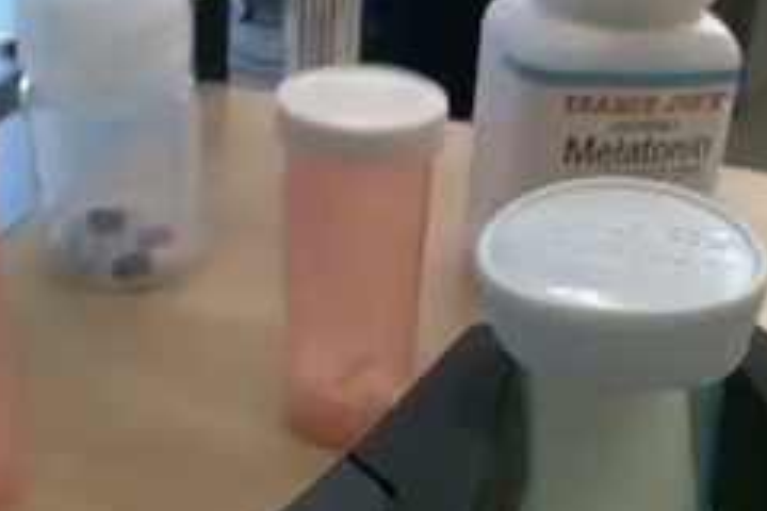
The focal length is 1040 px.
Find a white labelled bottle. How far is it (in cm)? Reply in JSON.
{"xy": [612, 59], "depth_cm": 19.5}
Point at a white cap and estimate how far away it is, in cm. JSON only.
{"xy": [618, 263], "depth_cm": 9.3}
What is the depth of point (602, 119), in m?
0.20
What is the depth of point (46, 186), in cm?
21.0
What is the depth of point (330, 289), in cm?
17.0
